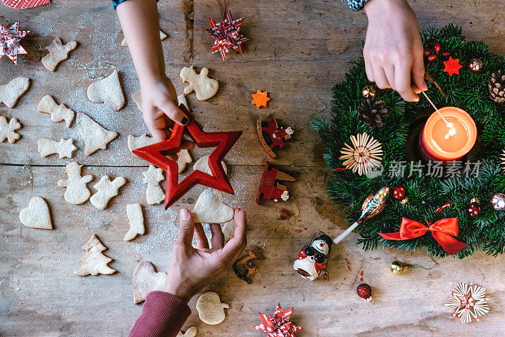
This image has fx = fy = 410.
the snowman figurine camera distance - 24.3 in
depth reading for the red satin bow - 22.0 in
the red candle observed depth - 21.3 in
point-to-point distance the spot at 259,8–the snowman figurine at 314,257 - 16.0 in
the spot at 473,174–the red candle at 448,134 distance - 3.3 in
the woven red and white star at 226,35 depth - 25.8 in
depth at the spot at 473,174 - 22.8 in
